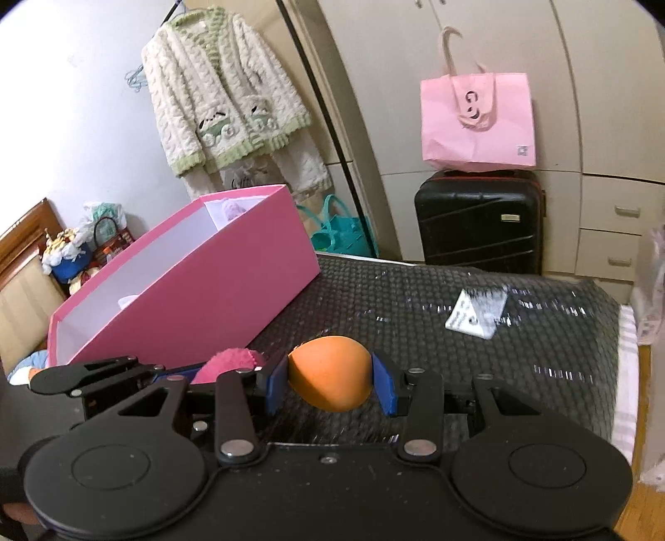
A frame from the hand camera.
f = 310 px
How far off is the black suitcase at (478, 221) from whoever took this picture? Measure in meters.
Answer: 0.713
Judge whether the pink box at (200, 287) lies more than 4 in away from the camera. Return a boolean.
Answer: True
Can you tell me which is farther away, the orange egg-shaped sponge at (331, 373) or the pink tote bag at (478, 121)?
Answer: pink tote bag
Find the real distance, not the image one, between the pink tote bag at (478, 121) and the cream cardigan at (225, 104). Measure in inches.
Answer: 31.5
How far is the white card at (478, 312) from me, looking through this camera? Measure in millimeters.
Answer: 218
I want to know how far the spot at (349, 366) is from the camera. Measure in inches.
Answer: 5.1
